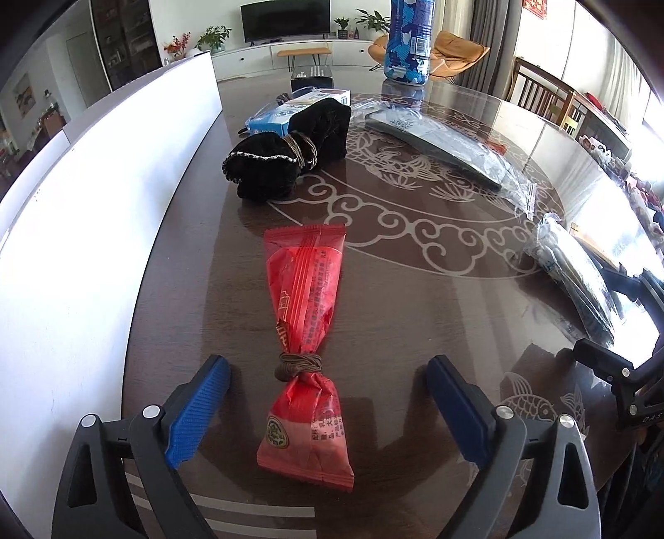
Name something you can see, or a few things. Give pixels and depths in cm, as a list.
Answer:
- red snack packet (305, 331): 9.9 cm
- blue-and-white box (290, 108): 21.2 cm

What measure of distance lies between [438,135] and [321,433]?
275mm

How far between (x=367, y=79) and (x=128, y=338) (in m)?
0.524

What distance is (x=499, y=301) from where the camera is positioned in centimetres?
13.4

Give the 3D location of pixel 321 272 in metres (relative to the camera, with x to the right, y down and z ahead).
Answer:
(-0.002, -0.007, 0.112)

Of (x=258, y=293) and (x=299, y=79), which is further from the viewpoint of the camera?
(x=299, y=79)

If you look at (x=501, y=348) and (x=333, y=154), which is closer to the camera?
(x=501, y=348)

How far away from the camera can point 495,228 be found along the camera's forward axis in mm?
163

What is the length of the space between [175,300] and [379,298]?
0.121 meters

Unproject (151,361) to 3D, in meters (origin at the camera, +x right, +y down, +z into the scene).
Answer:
(-0.100, 0.042, 0.119)

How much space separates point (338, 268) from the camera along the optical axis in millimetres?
118

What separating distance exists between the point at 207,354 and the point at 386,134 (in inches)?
10.05

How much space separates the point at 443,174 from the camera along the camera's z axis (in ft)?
0.638

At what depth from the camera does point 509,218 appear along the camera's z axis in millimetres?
170

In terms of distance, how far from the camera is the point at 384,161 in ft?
0.659

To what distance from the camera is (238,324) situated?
130 mm

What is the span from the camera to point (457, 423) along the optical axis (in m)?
0.076

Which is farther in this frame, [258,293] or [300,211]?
[300,211]
